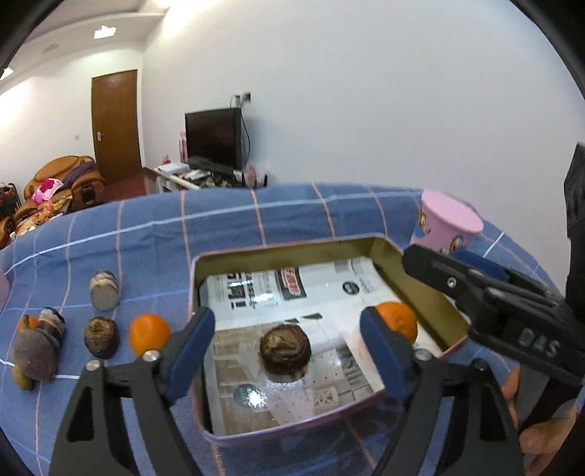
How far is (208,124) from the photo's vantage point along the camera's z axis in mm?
1432

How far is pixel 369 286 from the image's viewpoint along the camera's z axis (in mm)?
232

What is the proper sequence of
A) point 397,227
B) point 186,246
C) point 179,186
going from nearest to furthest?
1. point 186,246
2. point 397,227
3. point 179,186

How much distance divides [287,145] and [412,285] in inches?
49.81

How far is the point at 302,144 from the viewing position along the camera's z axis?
1187 millimetres

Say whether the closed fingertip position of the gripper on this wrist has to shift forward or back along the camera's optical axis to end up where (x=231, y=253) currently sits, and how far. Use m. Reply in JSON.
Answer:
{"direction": "forward", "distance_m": 0.065}

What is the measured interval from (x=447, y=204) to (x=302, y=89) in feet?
3.770

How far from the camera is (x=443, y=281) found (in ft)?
0.303

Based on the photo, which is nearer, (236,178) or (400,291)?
(400,291)

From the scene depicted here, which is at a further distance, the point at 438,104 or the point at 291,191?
the point at 438,104

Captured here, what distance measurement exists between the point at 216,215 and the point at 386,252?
0.655 feet

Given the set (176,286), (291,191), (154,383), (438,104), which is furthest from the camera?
(438,104)

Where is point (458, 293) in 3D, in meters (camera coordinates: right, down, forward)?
(0.084, 0.021, 0.083)

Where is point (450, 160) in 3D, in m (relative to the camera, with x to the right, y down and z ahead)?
(0.689, -0.376, 0.695)

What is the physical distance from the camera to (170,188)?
1842 mm

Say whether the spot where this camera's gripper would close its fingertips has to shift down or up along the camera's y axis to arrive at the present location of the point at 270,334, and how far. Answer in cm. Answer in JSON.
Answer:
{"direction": "down", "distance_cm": 2.5}

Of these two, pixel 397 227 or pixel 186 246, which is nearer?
pixel 186 246

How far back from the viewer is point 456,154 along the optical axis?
66.5cm

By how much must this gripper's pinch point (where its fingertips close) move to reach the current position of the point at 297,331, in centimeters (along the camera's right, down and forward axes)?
(0.9, 2.5, 2.6)

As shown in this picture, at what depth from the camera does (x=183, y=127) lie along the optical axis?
2.001 metres

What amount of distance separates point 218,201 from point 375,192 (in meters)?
0.234

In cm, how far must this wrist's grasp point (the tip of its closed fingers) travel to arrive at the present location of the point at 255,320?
6.9

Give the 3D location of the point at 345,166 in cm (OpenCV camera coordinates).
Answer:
(30.9, -43.4, 107.2)

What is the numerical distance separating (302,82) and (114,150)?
3.654 meters

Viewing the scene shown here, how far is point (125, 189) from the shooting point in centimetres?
273.1

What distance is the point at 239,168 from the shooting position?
144.3 centimetres

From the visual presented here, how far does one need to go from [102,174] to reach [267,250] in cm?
429.1
